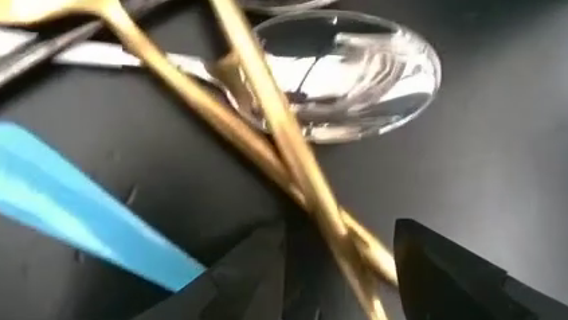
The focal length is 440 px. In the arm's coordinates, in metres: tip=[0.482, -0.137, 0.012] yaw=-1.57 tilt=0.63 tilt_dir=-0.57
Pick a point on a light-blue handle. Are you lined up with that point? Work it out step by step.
Light-blue handle: pixel (12, 174)
Spot straight below the gripper: (338, 236)
Error right in the image ~ -0.072 m
Error up in the image ~ 0.012 m
Image right, in the arm's axes = (cos(yaw), sin(yaw)) = (cos(-1.57), sin(-1.57)) = (0.001, -1.000)
Image up, in the arm's axes = (-sin(yaw), cos(yaw)) = (1.000, 0.001)
Move = error right * image right + error up * image up = -0.072 * (0.001, -1.000) + 0.012 * (1.000, 0.001) = (0.012, 0.072) m
Goal = tip + move = (0.482, -0.137) + (0.012, 0.072) = (0.494, -0.065) m
Length of the move = sqrt(0.012**2 + 0.072**2) = 0.073 m
Lined up (within 0.02 m)? 0.073 >= 0.02, so no
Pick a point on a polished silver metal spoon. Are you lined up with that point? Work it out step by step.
Polished silver metal spoon: pixel (355, 67)
Spot straight below the gripper: (338, 236)
Error right in the image ~ -0.002 m
Error up in the image ~ 0.039 m
Image right, in the arm's axes = (cos(yaw), sin(yaw)) = (cos(-1.57), sin(-1.57)) = (0.001, -1.000)
Image up, in the arm's axes = (-sin(yaw), cos(yaw)) = (1.000, 0.001)
Move = error right * image right + error up * image up = -0.002 * (0.001, -1.000) + 0.039 * (1.000, 0.001) = (0.039, 0.002) m
Goal = tip + move = (0.482, -0.137) + (0.039, 0.002) = (0.521, -0.135) m
Length of the move = sqrt(0.039**2 + 0.002**2) = 0.039 m
Lined up (within 0.02 m)? 0.039 >= 0.02, so no
